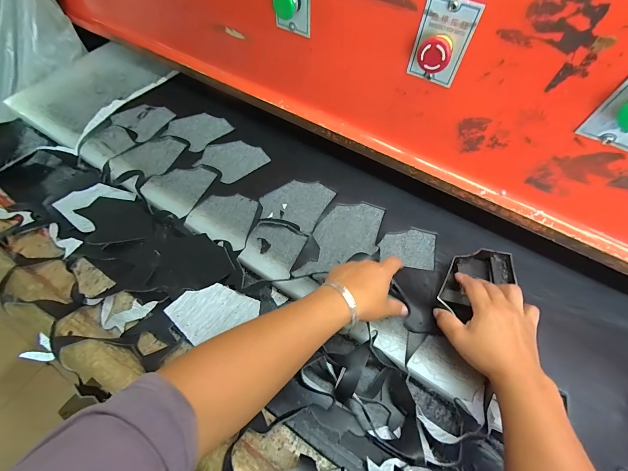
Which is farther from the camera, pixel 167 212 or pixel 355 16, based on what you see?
pixel 167 212

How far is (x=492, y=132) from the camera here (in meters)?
0.39

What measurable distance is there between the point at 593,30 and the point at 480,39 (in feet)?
0.31

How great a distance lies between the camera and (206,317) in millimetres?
441

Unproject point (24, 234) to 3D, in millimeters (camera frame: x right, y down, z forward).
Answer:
(-483, -2, 487)

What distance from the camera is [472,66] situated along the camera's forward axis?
13.61 inches

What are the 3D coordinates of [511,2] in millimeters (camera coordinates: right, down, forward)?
(194, -229, 286)

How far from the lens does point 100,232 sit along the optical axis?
512 millimetres

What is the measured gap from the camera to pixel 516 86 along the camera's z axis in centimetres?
33.7

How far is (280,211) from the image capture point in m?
0.51

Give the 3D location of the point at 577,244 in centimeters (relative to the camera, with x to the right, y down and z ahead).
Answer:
(38.0, 1.3, 42.2)

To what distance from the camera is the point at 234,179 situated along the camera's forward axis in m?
0.55

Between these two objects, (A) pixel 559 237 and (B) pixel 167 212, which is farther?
(B) pixel 167 212

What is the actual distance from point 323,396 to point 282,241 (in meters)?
0.24

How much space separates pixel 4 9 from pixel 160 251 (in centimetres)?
57.8

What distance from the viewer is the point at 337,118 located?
0.52 meters

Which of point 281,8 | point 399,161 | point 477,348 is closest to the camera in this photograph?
point 477,348

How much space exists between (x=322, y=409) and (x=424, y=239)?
0.30 m

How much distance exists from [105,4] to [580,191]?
3.134 ft

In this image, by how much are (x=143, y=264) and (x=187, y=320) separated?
0.13m

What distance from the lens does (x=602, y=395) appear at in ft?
1.24

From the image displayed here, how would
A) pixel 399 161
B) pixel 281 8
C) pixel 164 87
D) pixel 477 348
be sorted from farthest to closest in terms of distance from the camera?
pixel 164 87, pixel 399 161, pixel 281 8, pixel 477 348

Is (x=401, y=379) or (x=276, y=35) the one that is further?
(x=276, y=35)
